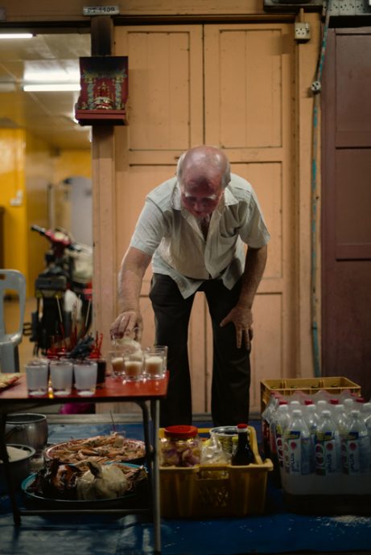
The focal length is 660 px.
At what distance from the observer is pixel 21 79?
9.23m

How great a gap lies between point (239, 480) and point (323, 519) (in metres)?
0.38

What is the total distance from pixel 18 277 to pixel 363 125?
2.56 metres

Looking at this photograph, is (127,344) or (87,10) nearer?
(127,344)

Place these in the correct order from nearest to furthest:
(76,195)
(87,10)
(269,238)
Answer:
(269,238)
(87,10)
(76,195)

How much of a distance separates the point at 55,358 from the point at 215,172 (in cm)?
105

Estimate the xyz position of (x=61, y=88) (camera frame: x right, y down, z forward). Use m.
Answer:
(-1.82, -2.78, 9.72)

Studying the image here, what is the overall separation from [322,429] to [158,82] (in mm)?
2731

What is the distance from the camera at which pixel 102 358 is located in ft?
8.45

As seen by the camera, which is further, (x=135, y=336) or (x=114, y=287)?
(x=114, y=287)

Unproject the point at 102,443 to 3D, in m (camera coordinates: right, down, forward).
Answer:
(-0.43, 0.86, 3.44)

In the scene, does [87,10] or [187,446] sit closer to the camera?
[187,446]

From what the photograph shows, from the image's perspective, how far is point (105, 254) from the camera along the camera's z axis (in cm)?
450

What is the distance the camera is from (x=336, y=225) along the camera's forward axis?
178 inches

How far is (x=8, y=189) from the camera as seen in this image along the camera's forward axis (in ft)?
42.9

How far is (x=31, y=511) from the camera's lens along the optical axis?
2682 millimetres

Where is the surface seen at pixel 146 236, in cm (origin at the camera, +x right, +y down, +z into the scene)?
(-18, -19, 312)

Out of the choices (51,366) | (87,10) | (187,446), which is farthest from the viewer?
(87,10)

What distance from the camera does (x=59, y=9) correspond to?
446 centimetres

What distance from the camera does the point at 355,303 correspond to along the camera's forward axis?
179 inches

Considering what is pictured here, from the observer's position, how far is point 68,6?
446cm

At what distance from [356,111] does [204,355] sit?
1966mm

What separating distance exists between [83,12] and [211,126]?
1149 millimetres
